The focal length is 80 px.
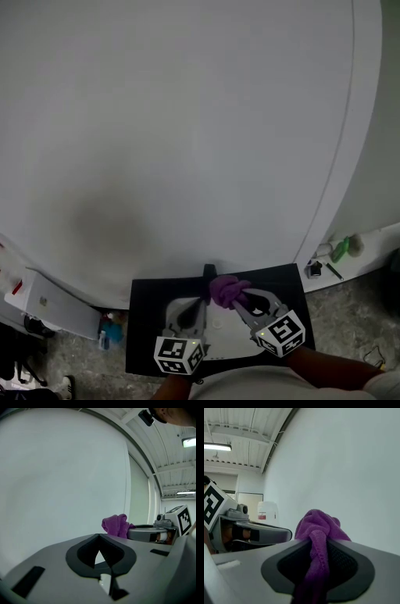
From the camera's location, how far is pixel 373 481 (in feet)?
0.67

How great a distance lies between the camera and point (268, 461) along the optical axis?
283.9 centimetres

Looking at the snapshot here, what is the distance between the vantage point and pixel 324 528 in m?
0.11

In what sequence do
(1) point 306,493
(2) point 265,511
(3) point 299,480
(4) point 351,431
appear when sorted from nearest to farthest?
(4) point 351,431 < (1) point 306,493 < (3) point 299,480 < (2) point 265,511

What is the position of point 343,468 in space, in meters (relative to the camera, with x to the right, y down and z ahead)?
(0.175, -0.159, 0.307)

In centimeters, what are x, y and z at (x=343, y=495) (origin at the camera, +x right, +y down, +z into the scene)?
(17.1, -4.1, 31.4)

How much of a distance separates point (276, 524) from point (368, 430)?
56.34 inches

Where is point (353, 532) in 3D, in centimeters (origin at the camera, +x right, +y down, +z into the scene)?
(19.2, 11.0, 27.9)

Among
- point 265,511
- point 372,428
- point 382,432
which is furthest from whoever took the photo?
point 265,511

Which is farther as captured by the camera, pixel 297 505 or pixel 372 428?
pixel 297 505

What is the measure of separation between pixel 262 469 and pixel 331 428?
3.62 meters

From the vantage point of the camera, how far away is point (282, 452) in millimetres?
1220

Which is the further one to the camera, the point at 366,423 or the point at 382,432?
the point at 366,423

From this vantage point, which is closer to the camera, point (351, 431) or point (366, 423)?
point (366, 423)

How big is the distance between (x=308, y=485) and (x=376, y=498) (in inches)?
16.05

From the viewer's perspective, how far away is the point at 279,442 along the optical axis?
157.6cm

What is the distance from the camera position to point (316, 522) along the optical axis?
11.3 centimetres

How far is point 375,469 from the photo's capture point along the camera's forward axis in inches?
7.61

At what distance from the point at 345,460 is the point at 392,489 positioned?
226mm

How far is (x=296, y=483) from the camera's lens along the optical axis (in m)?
0.71

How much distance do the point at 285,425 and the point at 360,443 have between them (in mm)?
1865

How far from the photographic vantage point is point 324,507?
0.42 metres

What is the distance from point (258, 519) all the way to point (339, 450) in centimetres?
130.1
